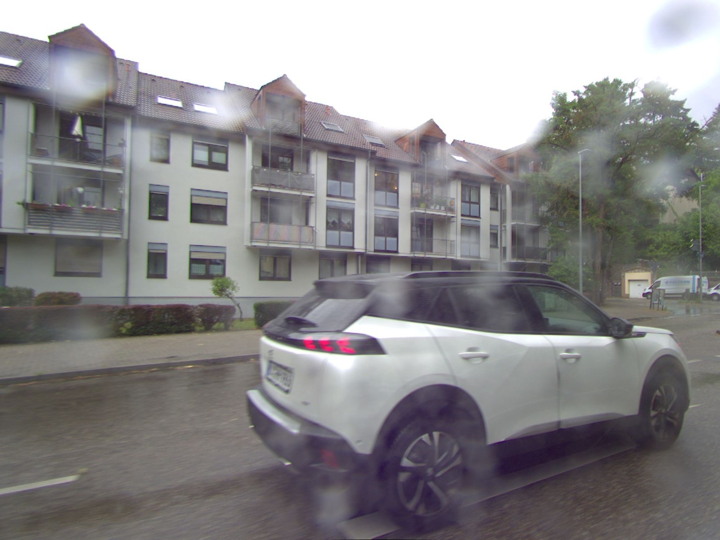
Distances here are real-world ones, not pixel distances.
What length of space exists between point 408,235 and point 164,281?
1425cm

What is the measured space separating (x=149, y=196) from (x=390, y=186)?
44.3 feet

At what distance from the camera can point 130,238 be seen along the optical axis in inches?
839

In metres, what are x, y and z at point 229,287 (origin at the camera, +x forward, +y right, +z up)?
(23.16, -6.66, -0.88)

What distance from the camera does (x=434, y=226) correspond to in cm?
3009

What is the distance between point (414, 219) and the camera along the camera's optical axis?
2963 cm

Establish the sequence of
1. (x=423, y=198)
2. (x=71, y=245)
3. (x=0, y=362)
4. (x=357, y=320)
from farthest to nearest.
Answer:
(x=423, y=198) → (x=71, y=245) → (x=0, y=362) → (x=357, y=320)

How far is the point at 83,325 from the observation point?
12.4 metres

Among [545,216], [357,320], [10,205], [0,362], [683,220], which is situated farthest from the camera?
[683,220]

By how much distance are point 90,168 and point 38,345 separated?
11390mm

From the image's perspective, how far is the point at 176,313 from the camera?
44.6 feet

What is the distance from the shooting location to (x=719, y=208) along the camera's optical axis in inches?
1905

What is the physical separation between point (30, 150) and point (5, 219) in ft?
9.34

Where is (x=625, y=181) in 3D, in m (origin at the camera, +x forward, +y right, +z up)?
(27.17, 16.82, 5.39)

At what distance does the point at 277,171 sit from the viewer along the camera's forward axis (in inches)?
905

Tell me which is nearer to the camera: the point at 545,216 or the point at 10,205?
the point at 10,205

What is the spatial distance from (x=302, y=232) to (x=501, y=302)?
20824mm

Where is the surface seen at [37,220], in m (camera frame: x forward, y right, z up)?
(18.61, -12.94, 1.91)

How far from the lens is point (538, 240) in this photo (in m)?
33.4

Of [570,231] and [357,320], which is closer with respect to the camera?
[357,320]

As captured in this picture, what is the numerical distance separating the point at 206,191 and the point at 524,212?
76.8 ft

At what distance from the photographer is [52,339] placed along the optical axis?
11.6 metres
